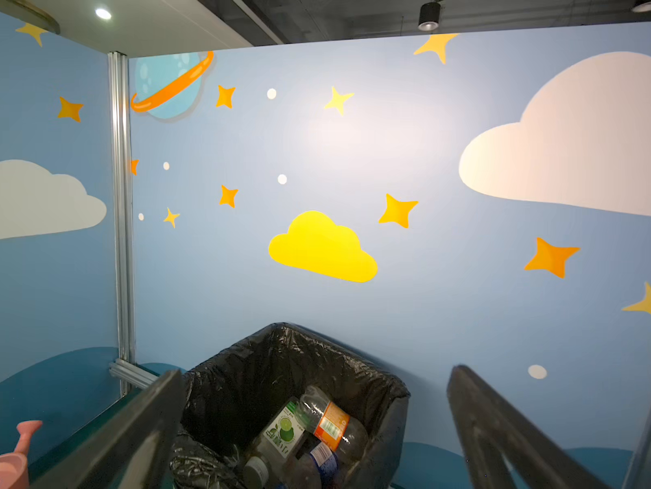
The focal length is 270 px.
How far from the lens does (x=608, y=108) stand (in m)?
0.415

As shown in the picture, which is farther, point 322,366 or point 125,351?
point 125,351

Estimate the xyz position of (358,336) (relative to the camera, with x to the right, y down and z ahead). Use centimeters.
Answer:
(7.0, 18.2, 60.8)

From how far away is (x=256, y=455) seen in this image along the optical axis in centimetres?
48.2

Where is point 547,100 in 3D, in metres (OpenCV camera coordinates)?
(0.346, -0.211, 0.434)

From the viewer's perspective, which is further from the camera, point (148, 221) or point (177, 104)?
point (148, 221)

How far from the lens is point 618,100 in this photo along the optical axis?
0.410 metres

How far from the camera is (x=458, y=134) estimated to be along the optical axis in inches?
18.80

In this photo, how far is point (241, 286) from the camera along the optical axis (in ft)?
2.224

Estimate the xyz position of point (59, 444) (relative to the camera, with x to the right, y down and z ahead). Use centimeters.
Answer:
(-67.7, 47.2, 69.6)

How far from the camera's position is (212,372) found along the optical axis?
449 mm

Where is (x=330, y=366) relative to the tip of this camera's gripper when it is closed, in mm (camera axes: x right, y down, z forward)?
(16, 176, 455)

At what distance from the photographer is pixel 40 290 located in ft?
2.031

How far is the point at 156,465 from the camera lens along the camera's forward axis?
3.25 inches

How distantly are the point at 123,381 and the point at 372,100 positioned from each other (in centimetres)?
102.6

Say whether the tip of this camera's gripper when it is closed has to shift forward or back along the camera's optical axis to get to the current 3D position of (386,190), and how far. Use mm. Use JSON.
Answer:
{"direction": "forward", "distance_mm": 433}

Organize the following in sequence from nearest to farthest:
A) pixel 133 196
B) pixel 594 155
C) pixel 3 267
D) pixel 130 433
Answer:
pixel 130 433 → pixel 594 155 → pixel 3 267 → pixel 133 196

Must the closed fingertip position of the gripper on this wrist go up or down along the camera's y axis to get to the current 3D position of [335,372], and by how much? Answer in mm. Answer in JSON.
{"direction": "down", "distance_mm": 184}

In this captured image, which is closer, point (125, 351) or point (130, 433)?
point (130, 433)

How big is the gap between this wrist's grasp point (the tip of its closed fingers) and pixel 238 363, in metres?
0.450

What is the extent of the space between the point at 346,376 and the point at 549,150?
0.495m

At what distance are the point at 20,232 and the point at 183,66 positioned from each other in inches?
19.75

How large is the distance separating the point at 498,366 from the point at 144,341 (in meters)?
0.925

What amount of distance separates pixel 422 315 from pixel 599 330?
264 millimetres

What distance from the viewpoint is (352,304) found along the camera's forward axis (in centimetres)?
59.8

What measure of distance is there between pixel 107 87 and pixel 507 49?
900mm

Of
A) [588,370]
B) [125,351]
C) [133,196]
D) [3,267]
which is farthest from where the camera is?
[125,351]
